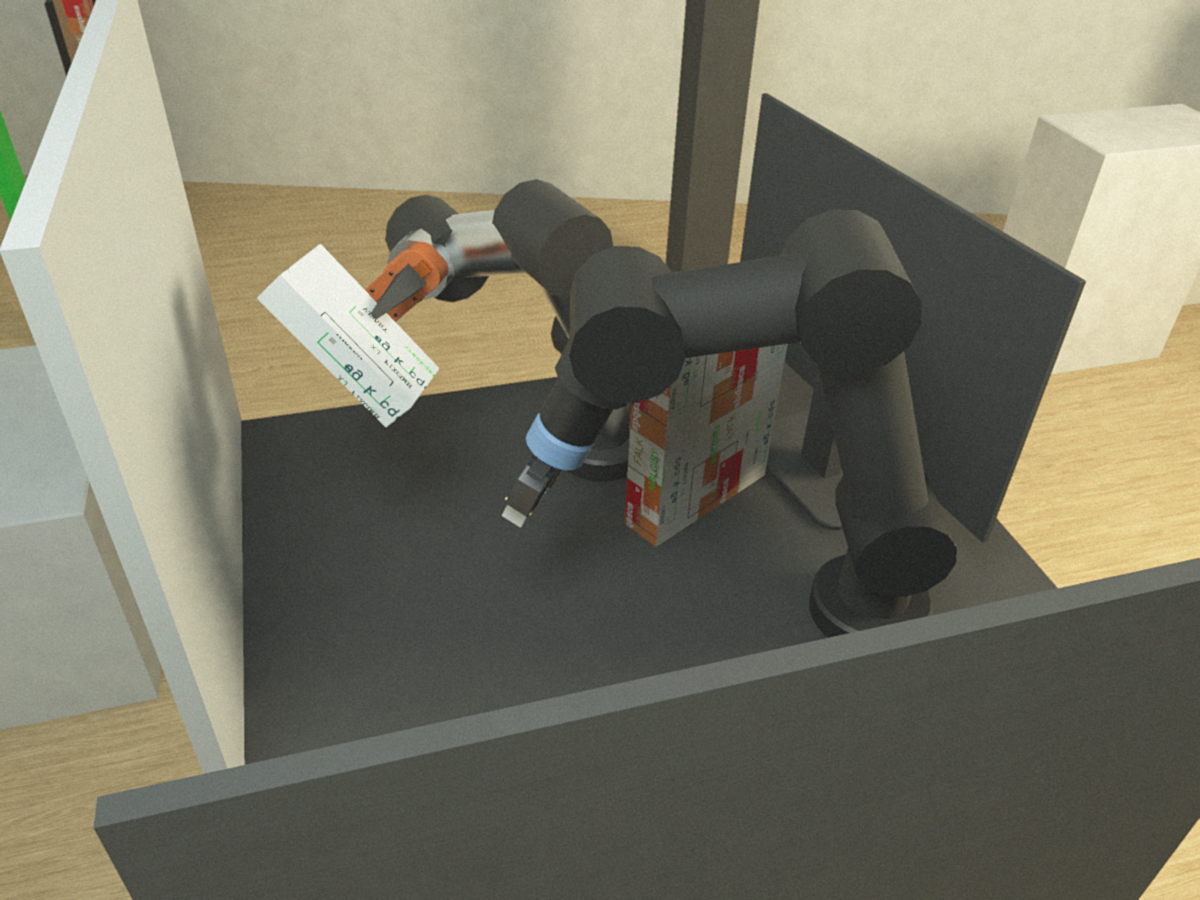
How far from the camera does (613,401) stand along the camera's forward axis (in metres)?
0.89

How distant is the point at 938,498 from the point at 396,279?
65.7 centimetres

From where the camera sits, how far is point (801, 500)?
126.0cm

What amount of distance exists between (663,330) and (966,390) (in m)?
0.40

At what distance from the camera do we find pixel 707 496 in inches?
48.41

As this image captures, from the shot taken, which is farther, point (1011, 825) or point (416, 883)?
point (1011, 825)

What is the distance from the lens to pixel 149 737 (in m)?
1.75

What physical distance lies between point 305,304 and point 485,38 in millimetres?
2581

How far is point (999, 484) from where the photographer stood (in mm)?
1042

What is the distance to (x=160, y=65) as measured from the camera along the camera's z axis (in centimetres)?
331.7

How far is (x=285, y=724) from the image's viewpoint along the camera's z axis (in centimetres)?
98.8

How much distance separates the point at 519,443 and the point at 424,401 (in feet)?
0.56

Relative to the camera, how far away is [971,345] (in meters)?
1.03

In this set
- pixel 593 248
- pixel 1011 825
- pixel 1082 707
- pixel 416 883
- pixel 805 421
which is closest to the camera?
pixel 416 883

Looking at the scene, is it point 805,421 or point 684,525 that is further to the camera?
point 805,421

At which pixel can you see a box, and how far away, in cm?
(350, 335), 97.2 cm

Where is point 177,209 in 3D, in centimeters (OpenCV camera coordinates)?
(-46.8, -26.6, 109.1)

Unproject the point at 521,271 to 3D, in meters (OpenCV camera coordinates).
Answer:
(-0.089, -0.202, 1.112)
